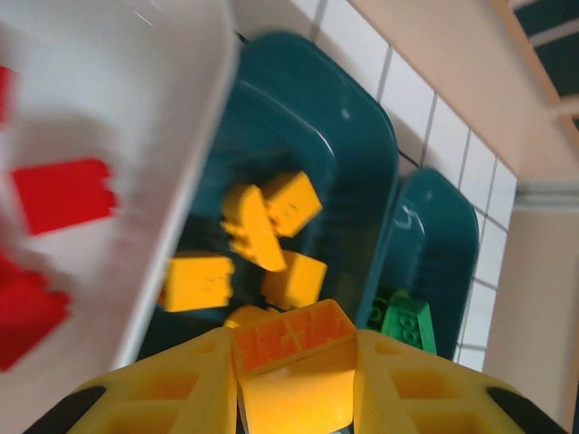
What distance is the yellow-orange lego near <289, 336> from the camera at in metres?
Its depth is about 0.088 m.
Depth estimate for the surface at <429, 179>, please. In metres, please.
I'd estimate 0.328 m.
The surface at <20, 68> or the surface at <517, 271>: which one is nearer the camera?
The surface at <20, 68> is nearer the lens.
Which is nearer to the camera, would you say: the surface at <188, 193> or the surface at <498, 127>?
Going with the surface at <188, 193>.
